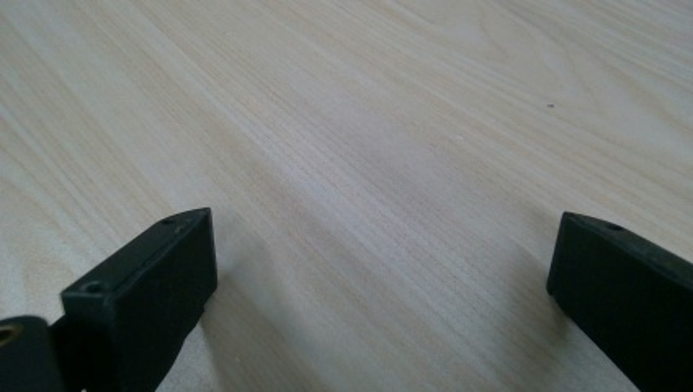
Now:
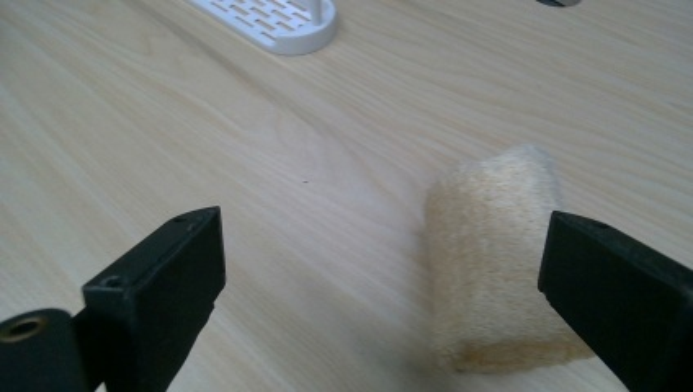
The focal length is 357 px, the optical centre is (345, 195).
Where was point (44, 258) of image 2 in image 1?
[143, 188]
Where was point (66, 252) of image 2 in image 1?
[176, 181]
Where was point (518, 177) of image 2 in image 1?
out of view
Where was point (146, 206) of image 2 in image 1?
[297, 121]
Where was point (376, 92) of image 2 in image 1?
out of view
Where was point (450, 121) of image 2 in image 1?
out of view
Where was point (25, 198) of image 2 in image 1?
[108, 94]
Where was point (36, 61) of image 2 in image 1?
out of view
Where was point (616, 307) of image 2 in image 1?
on the gripper
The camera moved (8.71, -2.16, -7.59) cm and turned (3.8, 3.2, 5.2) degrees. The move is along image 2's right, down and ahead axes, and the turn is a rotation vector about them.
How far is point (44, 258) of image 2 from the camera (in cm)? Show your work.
In image 1: (143, 188)
Lens distortion: small
Corrected for the turn = (143, 188) rotated by (-3.8, -3.2, -5.2) degrees = (117, 232)
Disparity in x = 117 - 44 = 73 px
Pixels from centre = 117 - 345 = -228 px
Depth = (focal length × move right - pixels from centre × move ahead) / disparity = (357 × 8.71 - (-228) × (-7.59)) / 73 = (3109.47 - 1730.52) / 73 = 1378.95 / 73 = 18.9 cm
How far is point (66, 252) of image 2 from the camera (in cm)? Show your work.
In image 1: (176, 181)
Lens distortion: small
Corrected for the turn = (176, 181) rotated by (-3.8, -3.2, -5.2) degrees = (151, 221)
Disparity in x = 151 - 66 = 85 px
Pixels from centre = 151 - 345 = -194 px
Depth = (focal length × move right - pixels from centre × move ahead) / disparity = (357 × 8.71 - (-194) × (-7.59)) / 85 = (3109.47 - 1472.46) / 85 = 1637.01 / 85 = 19.3 cm
